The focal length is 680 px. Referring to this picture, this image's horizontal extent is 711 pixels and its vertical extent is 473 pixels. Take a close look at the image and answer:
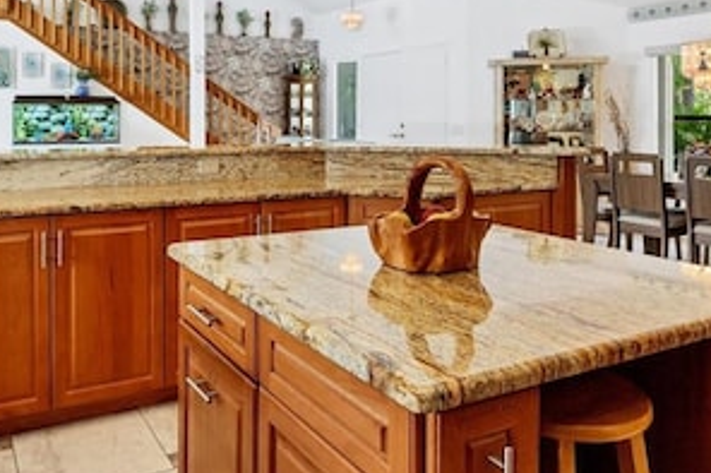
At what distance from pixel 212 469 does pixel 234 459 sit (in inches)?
6.0

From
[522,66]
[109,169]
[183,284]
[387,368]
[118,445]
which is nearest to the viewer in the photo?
[387,368]

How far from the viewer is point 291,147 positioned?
385 centimetres

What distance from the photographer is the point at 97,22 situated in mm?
6214

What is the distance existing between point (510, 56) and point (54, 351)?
646 centimetres

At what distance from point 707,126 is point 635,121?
676 mm

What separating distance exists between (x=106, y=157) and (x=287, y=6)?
7.06m

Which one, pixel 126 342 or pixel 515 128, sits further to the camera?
pixel 515 128

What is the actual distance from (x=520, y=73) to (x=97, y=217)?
628cm

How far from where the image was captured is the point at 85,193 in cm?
291

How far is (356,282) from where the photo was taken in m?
1.46

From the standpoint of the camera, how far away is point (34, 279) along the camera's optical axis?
2.53 meters

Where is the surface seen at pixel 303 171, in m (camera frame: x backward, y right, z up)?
(-3.91, -0.31, 0.38)

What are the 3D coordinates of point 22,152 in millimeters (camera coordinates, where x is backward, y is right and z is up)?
(-2932, -1523, 379)

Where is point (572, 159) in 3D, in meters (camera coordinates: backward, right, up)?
(-3.59, 1.08, 0.41)

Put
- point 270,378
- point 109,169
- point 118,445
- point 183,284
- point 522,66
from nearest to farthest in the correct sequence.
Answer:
1. point 270,378
2. point 183,284
3. point 118,445
4. point 109,169
5. point 522,66

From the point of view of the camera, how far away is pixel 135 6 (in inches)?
320

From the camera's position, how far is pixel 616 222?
17.5 ft

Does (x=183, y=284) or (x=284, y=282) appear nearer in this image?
(x=284, y=282)

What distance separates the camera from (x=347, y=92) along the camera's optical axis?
9651mm

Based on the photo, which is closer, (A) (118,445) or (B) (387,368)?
(B) (387,368)

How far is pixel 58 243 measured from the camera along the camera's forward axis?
100 inches

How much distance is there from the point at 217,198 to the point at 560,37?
6.00 metres
